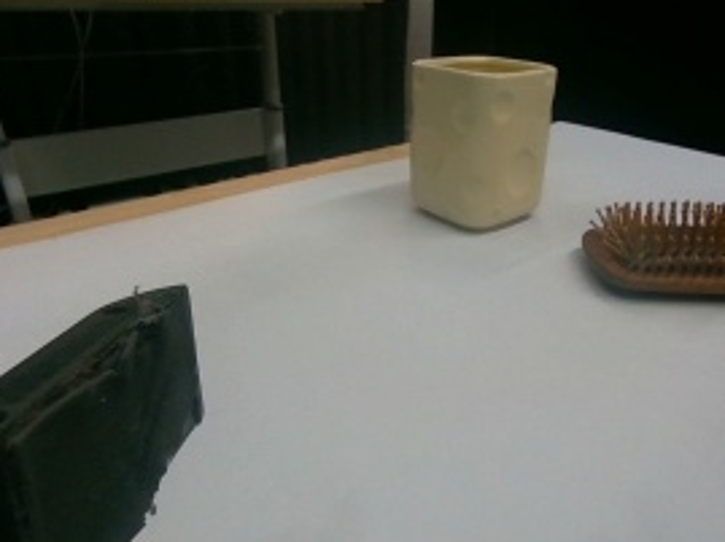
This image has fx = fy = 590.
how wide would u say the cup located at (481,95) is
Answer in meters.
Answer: roughly 0.097 m
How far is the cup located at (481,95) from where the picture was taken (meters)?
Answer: roughly 0.372 m
